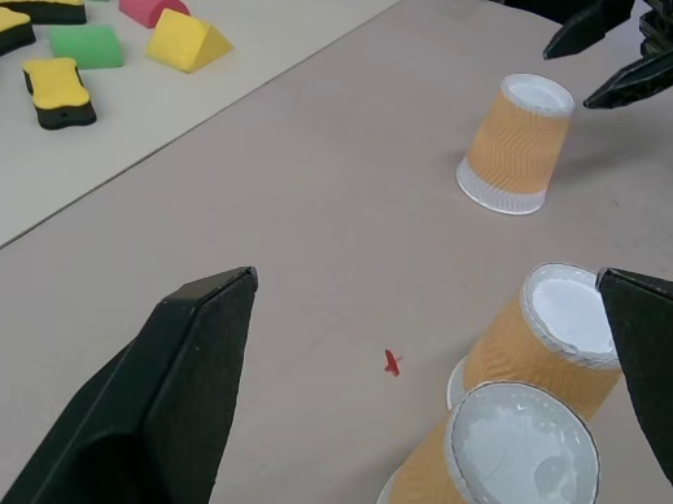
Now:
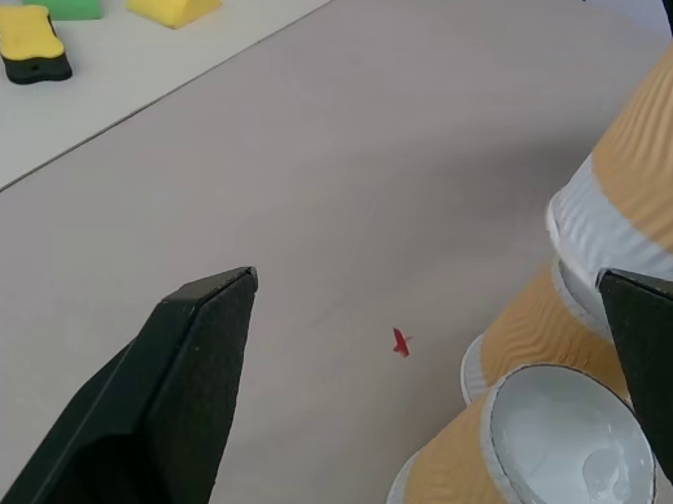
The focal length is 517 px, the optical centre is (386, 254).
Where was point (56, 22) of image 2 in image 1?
[82, 71]
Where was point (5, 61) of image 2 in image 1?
[37, 110]
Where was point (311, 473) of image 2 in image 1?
[306, 482]
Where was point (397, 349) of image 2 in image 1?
[388, 369]
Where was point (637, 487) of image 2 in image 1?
[582, 489]
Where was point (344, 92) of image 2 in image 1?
[345, 129]
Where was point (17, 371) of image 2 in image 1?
[46, 390]
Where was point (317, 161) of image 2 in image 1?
[318, 195]
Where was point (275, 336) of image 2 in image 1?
[276, 358]
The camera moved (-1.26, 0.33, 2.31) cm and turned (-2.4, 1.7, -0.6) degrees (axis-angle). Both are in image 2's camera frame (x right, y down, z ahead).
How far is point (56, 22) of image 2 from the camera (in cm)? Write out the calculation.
Same point in image 1: (82, 71)
Lens distortion: too large to triangulate
Depth by eye ≈ 36.7 cm
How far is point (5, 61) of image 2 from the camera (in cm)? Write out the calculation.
Same point in image 1: (37, 110)
Lens distortion: too large to triangulate
Depth by eye ≈ 30.2 cm
